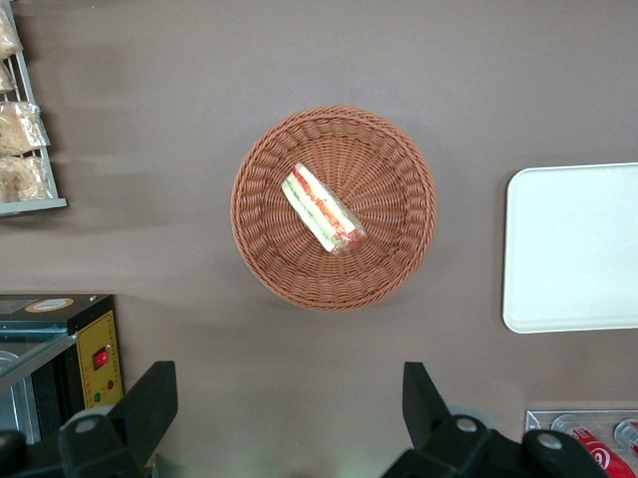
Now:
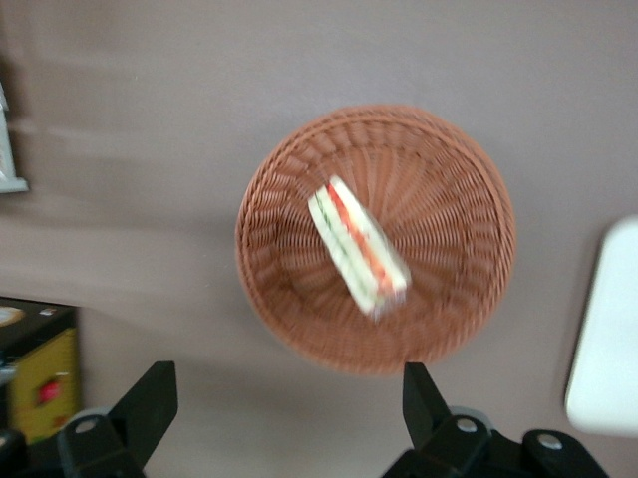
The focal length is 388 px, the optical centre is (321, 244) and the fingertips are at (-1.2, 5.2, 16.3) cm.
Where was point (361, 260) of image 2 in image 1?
[322, 217]
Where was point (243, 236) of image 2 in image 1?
[236, 216]
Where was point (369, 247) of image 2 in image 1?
[327, 207]
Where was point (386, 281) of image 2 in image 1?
[341, 228]
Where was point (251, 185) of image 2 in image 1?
[237, 177]
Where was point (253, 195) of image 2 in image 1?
[240, 184]
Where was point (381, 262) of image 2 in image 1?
[336, 216]
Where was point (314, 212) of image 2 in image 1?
[286, 191]
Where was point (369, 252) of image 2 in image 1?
[327, 210]
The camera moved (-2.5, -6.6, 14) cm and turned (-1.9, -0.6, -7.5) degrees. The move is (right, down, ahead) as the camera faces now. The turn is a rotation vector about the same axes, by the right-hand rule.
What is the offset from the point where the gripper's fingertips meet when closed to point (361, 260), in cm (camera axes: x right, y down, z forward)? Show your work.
In image 1: (322, 217)
Lens distortion: small
With the camera's turn undone = (322, 217) rotated by (1.9, 0.6, 7.5) degrees = (330, 205)
Disparity in y = 205 − 260 = -55 px
Pixels from centre = 205 − 244 = -39 px
Depth = (focal length × move down − pixels from centre × move ahead) ÷ disparity = (388 × (-6.6) − (-39) × 14) ÷ (-55) = (-2560.8 − (-546)) ÷ (-55) = -2014.8 ÷ (-55) = 36.6 cm
Right of the camera = (x − centre x) × depth ÷ focal length = (361 − 321) × 36.6 ÷ 388 = 3.8 cm
Down from the camera = (y − centre y) × depth ÷ focal length = (260 − 244) × 36.6 ÷ 388 = 1.5 cm
From the fingertips = (right, down, depth) − fingertips = (3.8, 1.5, 36.6) − (-1.2, 5.2, 16.3) = (5.0, -3.7, 20.3) cm
Between the fingers? no
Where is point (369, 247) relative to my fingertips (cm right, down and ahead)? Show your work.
In image 1: (327, 207)
Lens distortion: small
With the camera's turn undone = (327, 207) rotated by (1.9, 0.6, 7.5) degrees = (337, 195)
Disparity in y = 195 − 247 = -52 px
Pixels from centre = 195 − 244 = -49 px
Depth = (focal length × move down − pixels from centre × move ahead) ÷ disparity = (388 × (-6.6) − (-49) × 14) ÷ (-52) = (-2560.8 − (-686)) ÷ (-52) = -1874.8 ÷ (-52) = 36.1 cm
Right of the camera = (x − centre x) × depth ÷ focal length = (369 − 321) × 36.1 ÷ 388 = 4.5 cm
Down from the camera = (y − centre y) × depth ÷ focal length = (247 − 244) × 36.1 ÷ 388 = 0.3 cm
From the fingertips = (right, down, depth) − fingertips = (4.5, 0.3, 36.1) − (-1.2, 5.2, 16.3) = (5.7, -4.9, 19.8) cm
Between the fingers? no
